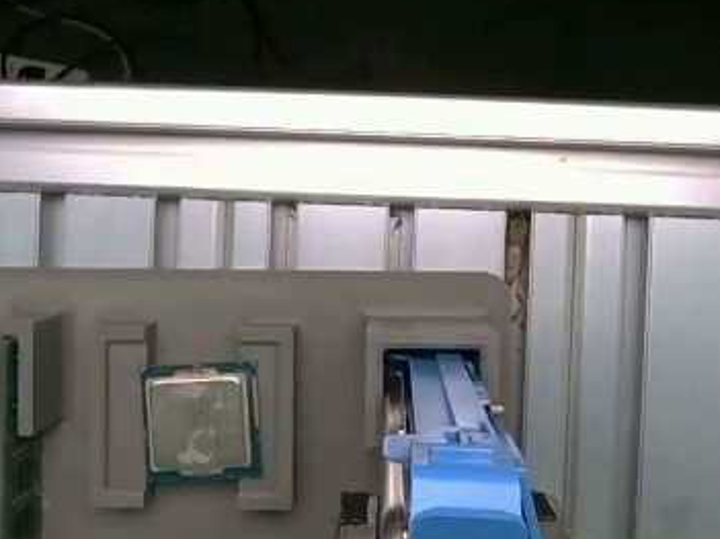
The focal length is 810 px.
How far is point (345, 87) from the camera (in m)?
1.122
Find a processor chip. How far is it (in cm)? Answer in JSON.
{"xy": [200, 417], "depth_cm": 25.7}
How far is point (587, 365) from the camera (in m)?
0.277
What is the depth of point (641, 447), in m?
0.277
